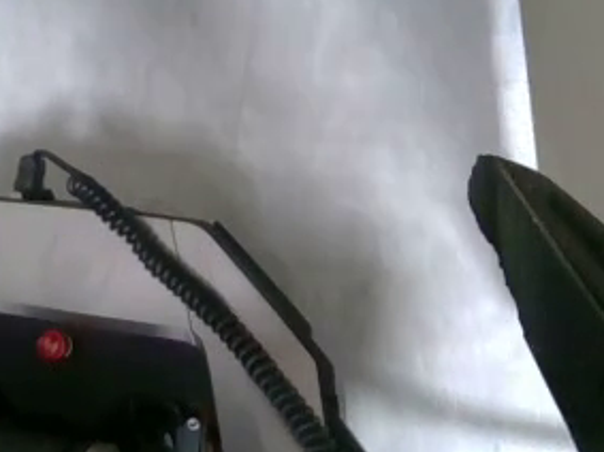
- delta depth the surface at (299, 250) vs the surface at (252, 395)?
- 9.7 inches.
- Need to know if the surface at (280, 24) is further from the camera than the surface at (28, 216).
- Yes.
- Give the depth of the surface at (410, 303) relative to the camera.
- 31.0 inches.
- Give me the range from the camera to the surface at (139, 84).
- 32.7 inches.
